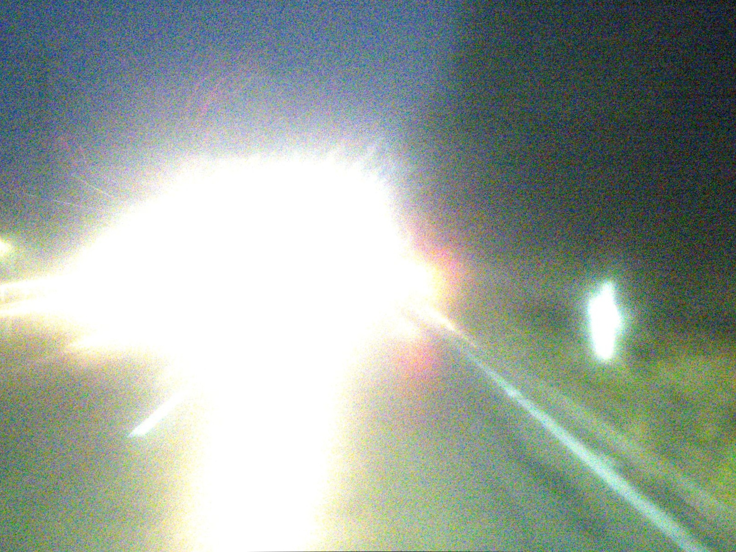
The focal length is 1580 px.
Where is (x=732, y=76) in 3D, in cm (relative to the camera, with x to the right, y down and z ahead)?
(660, -358, 2848)

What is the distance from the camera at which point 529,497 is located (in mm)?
9483

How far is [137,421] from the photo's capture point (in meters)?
13.6

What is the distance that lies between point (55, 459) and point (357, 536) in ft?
12.1

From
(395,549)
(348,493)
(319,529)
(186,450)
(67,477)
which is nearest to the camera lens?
(395,549)

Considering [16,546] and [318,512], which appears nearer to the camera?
[16,546]

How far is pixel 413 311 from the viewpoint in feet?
97.5

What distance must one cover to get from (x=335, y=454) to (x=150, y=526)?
2983 millimetres

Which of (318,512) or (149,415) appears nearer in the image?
(318,512)

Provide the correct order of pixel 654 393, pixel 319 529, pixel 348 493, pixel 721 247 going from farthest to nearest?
pixel 721 247 → pixel 654 393 → pixel 348 493 → pixel 319 529

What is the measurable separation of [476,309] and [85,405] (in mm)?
14860

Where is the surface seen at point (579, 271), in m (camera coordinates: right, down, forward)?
(2.22, -0.05, 16.51)

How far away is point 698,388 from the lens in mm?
12415

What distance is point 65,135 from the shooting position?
4258cm

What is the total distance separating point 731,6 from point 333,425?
16022 millimetres

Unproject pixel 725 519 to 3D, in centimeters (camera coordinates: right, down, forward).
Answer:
(199, 134, 877)

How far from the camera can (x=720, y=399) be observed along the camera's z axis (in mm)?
11667

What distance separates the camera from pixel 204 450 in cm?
1164

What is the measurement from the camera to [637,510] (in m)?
9.22

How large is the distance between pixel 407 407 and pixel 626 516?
5.91 meters

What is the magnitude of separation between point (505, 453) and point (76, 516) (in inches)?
153

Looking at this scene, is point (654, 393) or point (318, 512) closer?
point (318, 512)

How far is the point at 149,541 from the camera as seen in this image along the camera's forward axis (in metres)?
7.99
